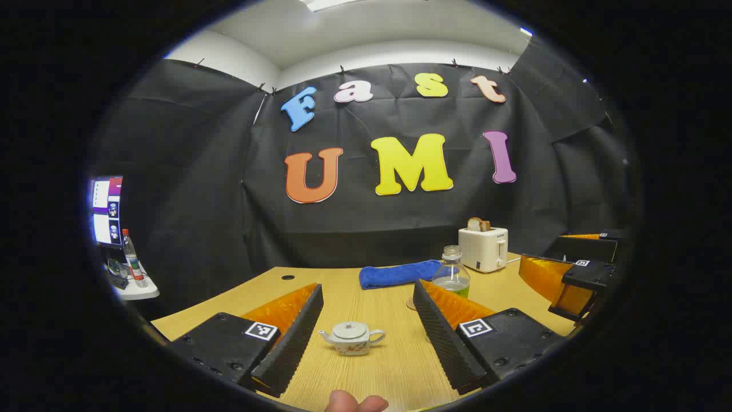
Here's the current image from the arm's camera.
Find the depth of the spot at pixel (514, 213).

25.2 inches

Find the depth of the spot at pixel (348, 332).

8.3 inches

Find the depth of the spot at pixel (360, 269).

29.2 inches

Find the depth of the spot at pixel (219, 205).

27.2 inches

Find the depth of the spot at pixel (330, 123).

33.7 inches

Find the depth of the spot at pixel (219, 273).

24.3 inches

